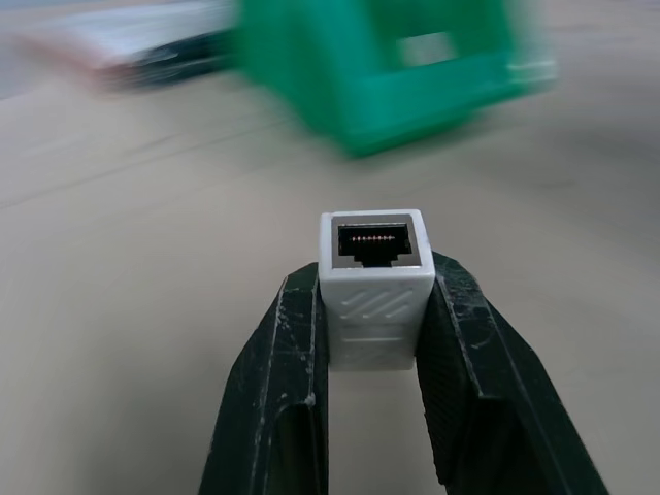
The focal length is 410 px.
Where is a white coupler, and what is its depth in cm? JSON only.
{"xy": [373, 299], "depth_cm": 7.6}
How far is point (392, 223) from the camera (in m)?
0.082
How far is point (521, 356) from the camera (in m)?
0.062
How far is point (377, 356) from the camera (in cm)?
8.6
